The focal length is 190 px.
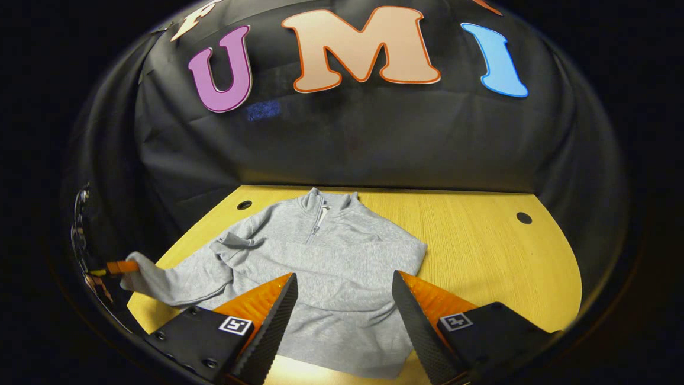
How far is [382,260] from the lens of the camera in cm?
30.1

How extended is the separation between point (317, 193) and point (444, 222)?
14.75 inches

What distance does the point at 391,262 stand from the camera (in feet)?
0.957

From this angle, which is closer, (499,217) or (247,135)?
(499,217)

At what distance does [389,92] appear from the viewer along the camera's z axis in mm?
403

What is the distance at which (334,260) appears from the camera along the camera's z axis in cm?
34.0

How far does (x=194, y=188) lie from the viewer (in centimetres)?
65.1

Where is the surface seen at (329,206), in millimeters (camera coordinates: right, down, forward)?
(-33, 43, 517)

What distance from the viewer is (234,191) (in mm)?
706

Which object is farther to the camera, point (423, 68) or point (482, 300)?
point (423, 68)

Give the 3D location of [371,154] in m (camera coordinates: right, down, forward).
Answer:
(0.081, -0.121, 0.517)

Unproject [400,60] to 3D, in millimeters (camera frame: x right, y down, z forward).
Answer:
(141, -367, 340)

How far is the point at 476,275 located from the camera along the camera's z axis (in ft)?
0.854

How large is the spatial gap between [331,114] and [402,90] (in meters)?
0.200

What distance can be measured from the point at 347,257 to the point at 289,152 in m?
0.400

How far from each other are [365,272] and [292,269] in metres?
0.136

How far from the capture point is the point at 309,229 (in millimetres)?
446

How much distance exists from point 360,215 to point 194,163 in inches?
27.47

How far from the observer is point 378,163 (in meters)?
0.527

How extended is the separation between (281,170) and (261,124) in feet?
0.619

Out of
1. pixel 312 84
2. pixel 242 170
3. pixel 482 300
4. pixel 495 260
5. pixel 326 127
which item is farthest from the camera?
pixel 242 170

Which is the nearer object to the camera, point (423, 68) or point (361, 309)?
point (361, 309)

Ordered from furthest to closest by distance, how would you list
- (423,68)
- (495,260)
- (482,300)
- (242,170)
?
(242,170) → (423,68) → (495,260) → (482,300)
